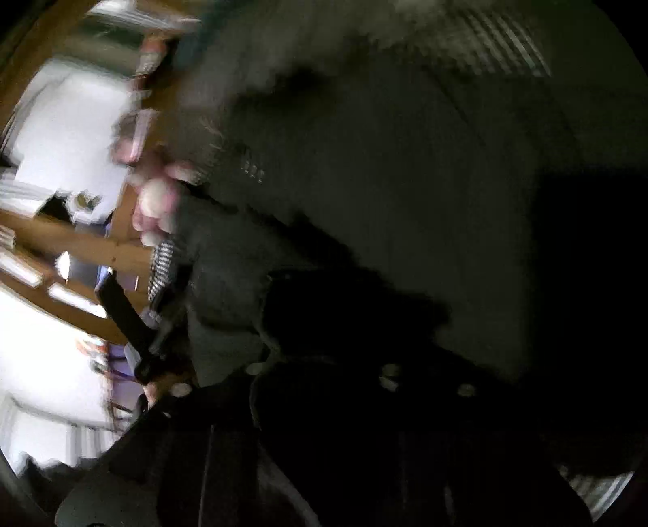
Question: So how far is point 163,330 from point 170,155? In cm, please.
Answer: They're about 68.7 cm apart.

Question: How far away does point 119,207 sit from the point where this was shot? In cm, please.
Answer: About 59.6 cm from the camera.

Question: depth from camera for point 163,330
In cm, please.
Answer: It's about 22.3 cm away.

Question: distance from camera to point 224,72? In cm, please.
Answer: Around 37.1 cm.

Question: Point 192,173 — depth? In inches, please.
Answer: Roughly 23.3 in from the viewpoint.

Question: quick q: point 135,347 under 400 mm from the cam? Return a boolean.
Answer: True

